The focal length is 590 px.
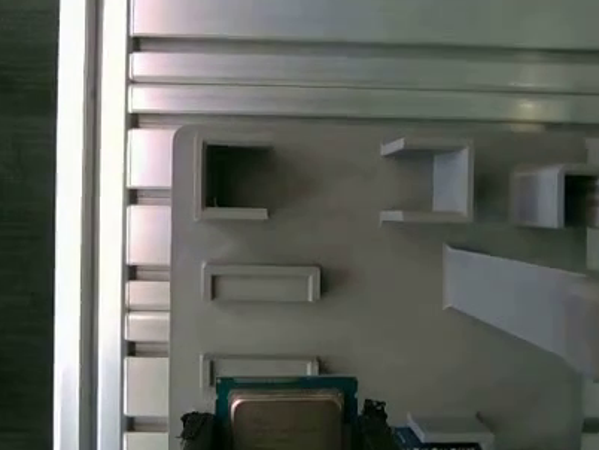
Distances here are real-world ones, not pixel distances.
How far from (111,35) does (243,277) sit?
144 mm

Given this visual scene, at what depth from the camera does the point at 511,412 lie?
1.059 feet

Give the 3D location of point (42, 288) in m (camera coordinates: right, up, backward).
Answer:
(-0.501, -0.124, -1.115)

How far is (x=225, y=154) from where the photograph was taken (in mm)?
300

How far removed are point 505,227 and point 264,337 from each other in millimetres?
139

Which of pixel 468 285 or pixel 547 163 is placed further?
pixel 547 163

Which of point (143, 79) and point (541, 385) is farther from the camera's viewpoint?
point (541, 385)

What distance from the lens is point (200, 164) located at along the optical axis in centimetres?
26.2

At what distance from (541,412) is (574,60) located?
7.46 inches

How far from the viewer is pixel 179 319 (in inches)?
11.85

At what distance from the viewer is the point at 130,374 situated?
30.7 cm

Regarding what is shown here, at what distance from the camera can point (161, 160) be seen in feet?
0.994

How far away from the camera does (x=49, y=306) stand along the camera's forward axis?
1.117m

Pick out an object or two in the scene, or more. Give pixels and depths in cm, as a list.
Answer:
- cpu (288, 446): 15.2 cm
- grey fixture tray (371, 285): 31.1 cm
- slatted table (431, 18): 31.5 cm

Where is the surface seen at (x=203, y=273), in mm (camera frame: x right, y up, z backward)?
(-48, -24, -290)

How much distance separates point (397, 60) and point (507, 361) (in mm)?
169

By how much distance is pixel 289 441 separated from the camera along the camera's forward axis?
152mm
